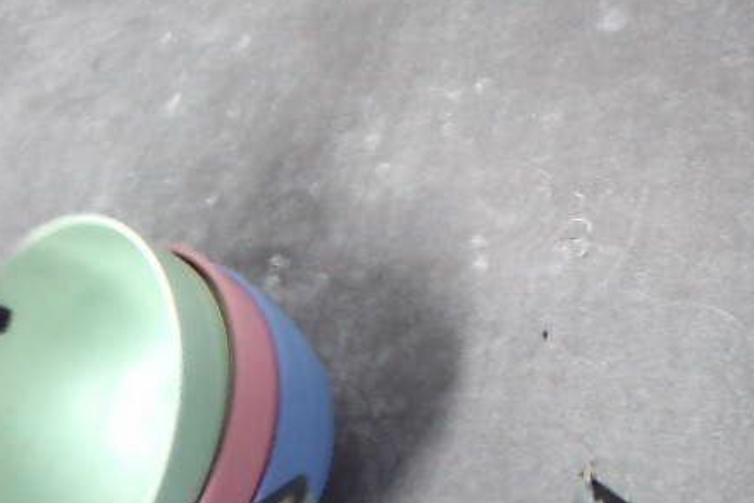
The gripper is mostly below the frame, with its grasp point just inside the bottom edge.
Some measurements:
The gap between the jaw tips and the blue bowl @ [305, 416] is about 15.4 centimetres.
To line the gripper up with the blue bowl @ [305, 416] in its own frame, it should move 5.0 centimetres left and 5.2 centimetres down.
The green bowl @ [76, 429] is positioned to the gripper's left.
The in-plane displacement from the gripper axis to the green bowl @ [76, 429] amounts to 15.5 centimetres left and 8.0 centimetres down.
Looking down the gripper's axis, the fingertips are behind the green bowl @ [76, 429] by 18.0 centimetres.
